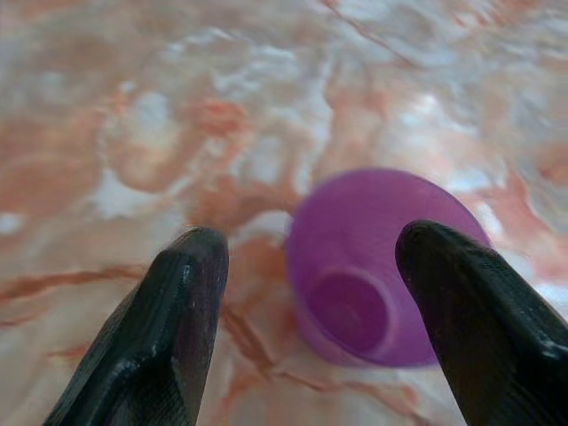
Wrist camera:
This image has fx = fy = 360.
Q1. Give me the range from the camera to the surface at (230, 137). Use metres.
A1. I'd say 0.257 metres.

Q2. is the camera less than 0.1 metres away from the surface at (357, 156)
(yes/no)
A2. no

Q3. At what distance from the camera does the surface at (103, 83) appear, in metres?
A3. Depth: 0.281 metres.

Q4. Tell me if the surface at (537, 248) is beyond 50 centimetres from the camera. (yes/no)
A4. no

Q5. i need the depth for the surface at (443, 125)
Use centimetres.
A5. 27.2 centimetres or so.

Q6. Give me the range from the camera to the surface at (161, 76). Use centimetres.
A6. About 28.7 centimetres.

